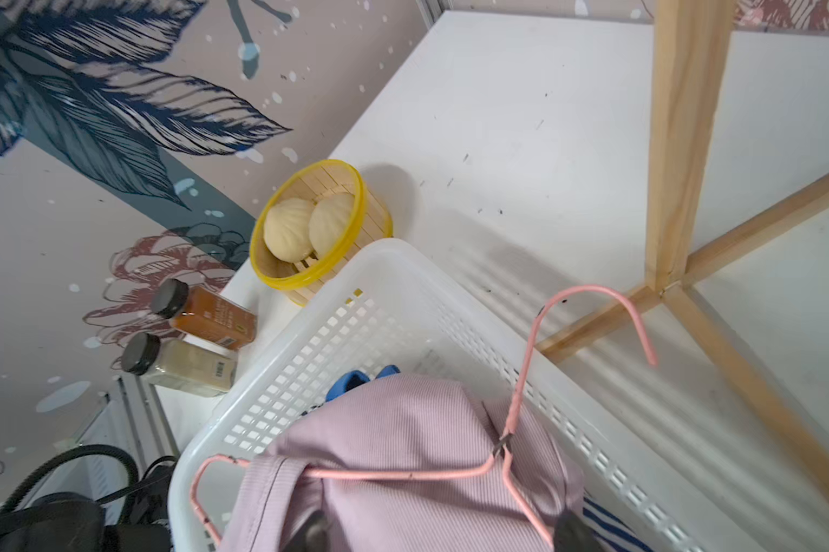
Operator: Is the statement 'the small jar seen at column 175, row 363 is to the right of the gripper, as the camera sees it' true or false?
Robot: False
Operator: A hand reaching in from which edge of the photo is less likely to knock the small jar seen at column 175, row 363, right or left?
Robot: Right
